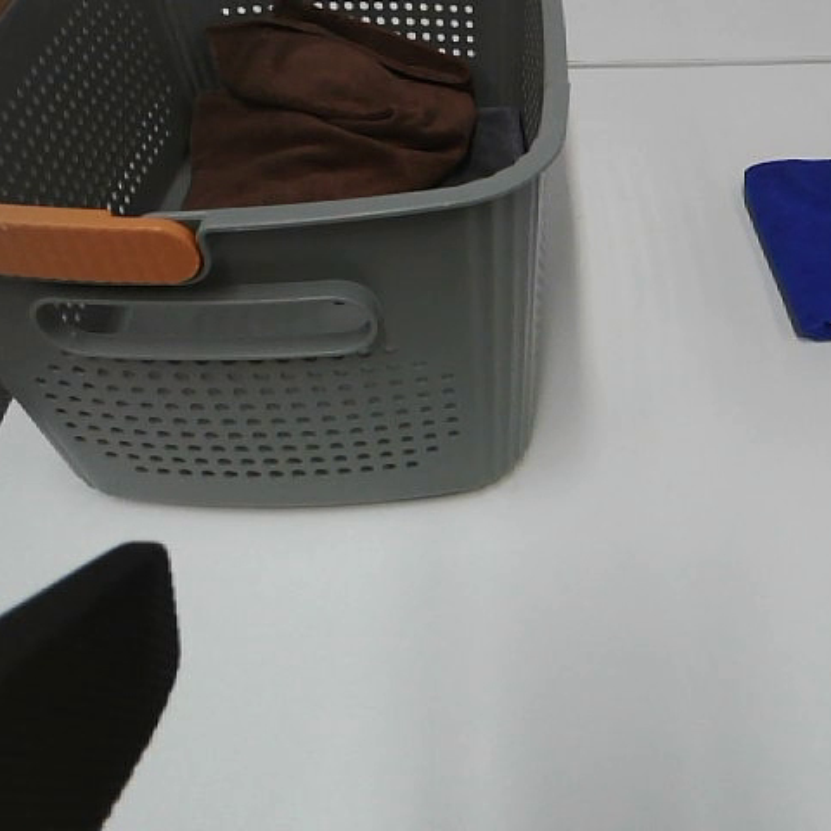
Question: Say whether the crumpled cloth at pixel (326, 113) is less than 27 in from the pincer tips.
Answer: yes

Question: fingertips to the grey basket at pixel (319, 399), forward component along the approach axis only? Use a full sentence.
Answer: For the fingertips to be even with the grey basket at pixel (319, 399), the arm must advance 19.6 cm.

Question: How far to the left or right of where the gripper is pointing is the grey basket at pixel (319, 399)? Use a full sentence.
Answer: I need to move sideways to line up with the grey basket at pixel (319, 399), and the move is 7.3 cm to the left.

